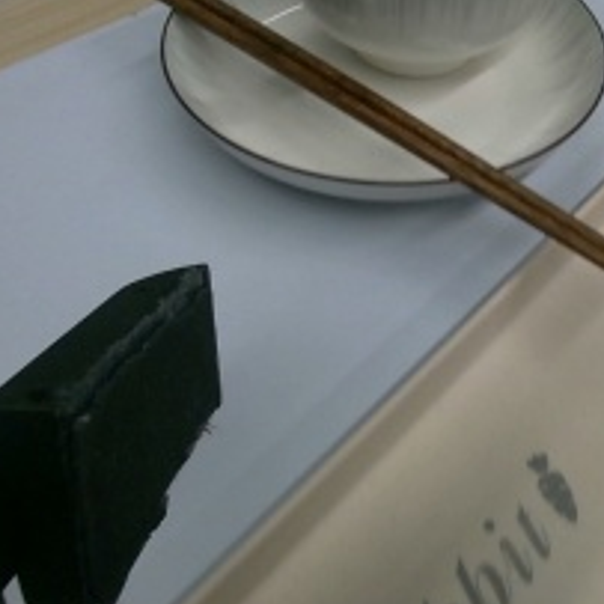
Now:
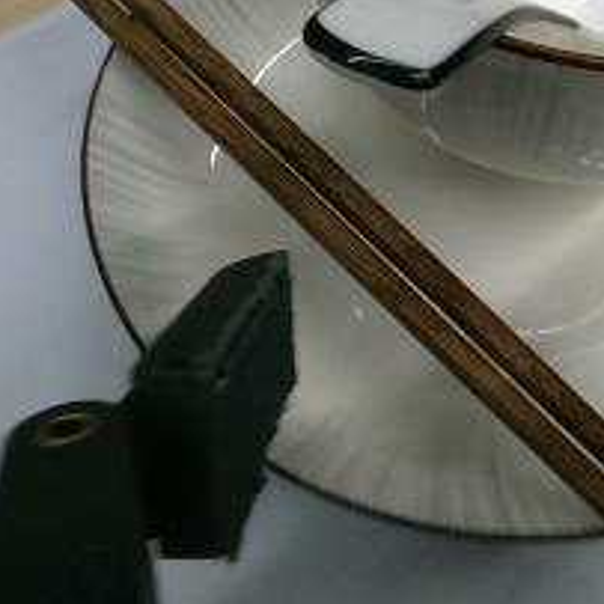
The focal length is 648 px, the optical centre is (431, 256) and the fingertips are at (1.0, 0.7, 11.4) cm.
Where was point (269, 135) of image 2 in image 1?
[264, 39]
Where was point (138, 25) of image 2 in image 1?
out of view
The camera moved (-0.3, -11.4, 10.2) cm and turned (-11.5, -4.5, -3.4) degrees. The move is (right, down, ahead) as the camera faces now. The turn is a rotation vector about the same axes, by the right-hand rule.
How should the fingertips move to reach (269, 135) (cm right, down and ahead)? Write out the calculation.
Same point in image 1: (264, 39)
Lens distortion: small
Corrected for the turn = (264, 39) rotated by (11.5, 4.5, 3.4) degrees = (322, -122)
Shift in y = -122 - 135 = -257 px
Pixels from centre = -122 - 256 = -378 px
Depth = (focal length * move down - pixels from centre * move ahead) / shift = (648 * (-11.4) - (-378) * 10.2) / (-257) = (-7387.2 - (-3855.6)) / (-257) = -3531.6 / (-257) = 13.7 cm
Right of the camera = (x - centre x) * depth / focal length = (269 - 431) * 13.7 / 648 = -3.4 cm
Down from the camera = (y - centre y) * depth / focal length = (135 - 256) * 13.7 / 648 = -2.6 cm
Offset = (right, down, depth) - fingertips = (-3.4, -2.6, 13.7) - (1.0, 0.7, 11.4) = (-4.4, -3.3, 2.3) cm
Between the fingers? no
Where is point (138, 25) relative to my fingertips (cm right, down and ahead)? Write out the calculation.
Same point in image 1: out of view, so can't triangulate
Depth ≈ 14.1 cm
Right of the camera = (x - centre x) * depth / focal length = (138 - 431) * 14.1 / 648 = -6.4 cm
Down from the camera = (y - centre y) * depth / focal length = (25 - 256) * 14.1 / 648 = -5.0 cm
Offset = (right, down, depth) - fingertips = (-6.4, -5.0, 14.1) - (1.0, 0.7, 11.4) = (-7.4, -5.7, 2.7) cm
Between the fingers? no
